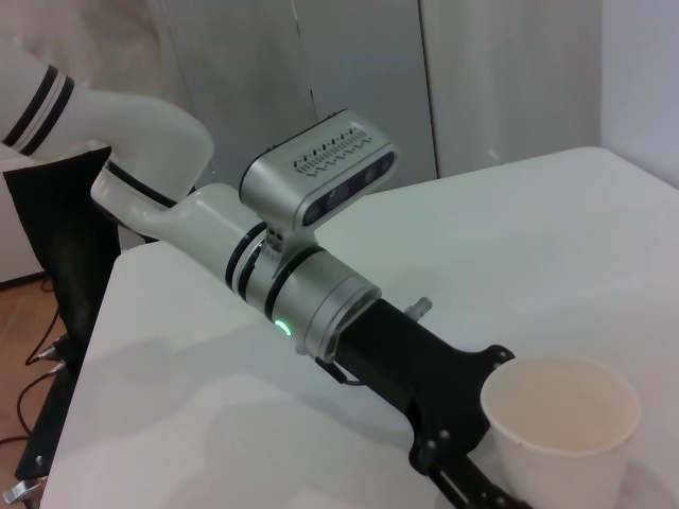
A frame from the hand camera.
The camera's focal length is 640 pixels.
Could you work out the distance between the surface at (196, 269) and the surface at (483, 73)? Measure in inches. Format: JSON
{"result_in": 27}
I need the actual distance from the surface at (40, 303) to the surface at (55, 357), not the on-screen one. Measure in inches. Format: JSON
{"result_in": 20}
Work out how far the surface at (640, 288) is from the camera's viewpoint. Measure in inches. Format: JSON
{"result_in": 21}
